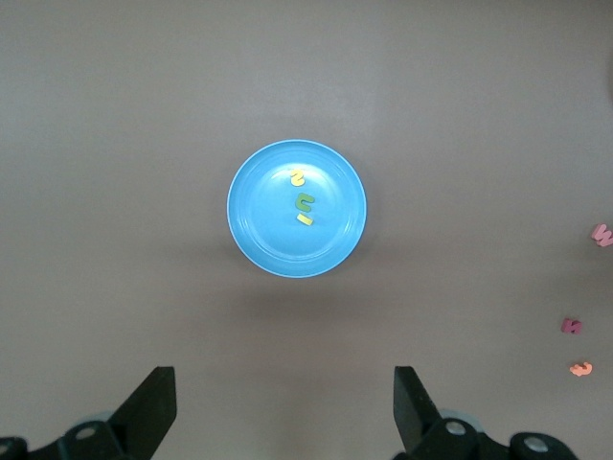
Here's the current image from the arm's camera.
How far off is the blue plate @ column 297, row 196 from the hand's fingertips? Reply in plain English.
The straight-line distance between the gripper tips and the blue plate @ column 297, row 196 is 15.4 in.
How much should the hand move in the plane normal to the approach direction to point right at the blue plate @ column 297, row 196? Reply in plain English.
In the gripper's own frame, pointing the fingers straight at the blue plate @ column 297, row 196 calls for a shift of 0.3 in left and 3.3 in up.
